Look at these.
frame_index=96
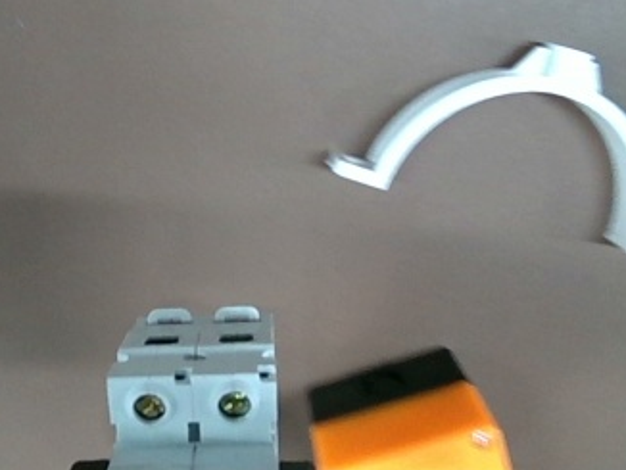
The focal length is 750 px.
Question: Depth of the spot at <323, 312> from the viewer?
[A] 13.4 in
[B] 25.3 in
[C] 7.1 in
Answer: A

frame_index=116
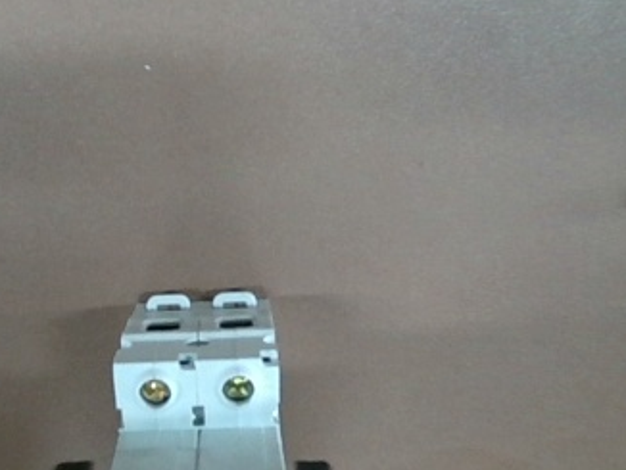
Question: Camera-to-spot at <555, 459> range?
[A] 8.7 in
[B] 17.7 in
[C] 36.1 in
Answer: A

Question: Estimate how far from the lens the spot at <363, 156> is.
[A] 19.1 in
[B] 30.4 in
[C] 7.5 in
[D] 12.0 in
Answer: C

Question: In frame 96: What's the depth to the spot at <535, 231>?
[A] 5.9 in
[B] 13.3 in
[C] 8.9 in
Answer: B

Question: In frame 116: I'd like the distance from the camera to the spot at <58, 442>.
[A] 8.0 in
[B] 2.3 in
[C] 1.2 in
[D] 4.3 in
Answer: A

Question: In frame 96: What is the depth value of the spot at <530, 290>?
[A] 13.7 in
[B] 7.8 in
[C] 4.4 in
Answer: A

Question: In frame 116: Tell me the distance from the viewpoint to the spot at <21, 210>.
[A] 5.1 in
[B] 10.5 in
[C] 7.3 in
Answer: C

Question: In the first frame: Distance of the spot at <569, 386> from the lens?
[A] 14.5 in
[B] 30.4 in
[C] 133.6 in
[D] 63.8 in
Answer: A

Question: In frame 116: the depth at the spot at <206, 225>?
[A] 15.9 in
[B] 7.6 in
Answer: B

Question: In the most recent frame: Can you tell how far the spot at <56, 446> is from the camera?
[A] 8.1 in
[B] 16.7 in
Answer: A

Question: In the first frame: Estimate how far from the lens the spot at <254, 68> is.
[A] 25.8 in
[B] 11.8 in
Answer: B

